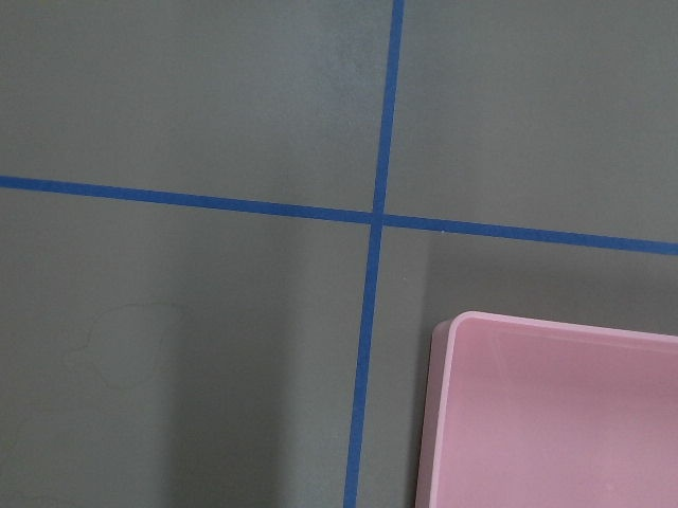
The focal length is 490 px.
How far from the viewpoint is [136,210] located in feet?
1.380

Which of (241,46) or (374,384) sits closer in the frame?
(374,384)

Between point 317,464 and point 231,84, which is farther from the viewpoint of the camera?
point 231,84

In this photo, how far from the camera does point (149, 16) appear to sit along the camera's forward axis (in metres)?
0.438

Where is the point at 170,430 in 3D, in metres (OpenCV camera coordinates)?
(-0.140, 0.146, 0.403)

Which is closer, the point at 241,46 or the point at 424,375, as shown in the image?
the point at 424,375

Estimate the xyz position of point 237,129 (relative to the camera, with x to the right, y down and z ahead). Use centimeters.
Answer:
(-8.9, -10.7, 42.8)

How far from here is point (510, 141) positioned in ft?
1.400

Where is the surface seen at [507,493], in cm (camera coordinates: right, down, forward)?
(13.5, 19.5, 39.5)

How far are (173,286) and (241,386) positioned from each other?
0.335 ft

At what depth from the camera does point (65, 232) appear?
0.419 m

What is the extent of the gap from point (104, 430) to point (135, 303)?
10.6 cm

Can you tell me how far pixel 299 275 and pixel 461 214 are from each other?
148mm

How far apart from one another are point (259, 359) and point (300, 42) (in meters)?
0.279

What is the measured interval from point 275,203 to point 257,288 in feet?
0.243

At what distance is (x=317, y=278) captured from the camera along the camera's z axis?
415 millimetres

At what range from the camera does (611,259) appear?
41.6cm

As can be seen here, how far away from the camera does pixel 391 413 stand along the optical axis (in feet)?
1.324

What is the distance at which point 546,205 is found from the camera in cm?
42.1

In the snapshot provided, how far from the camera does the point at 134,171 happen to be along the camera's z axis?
42.4cm

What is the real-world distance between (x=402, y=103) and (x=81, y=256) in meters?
0.306
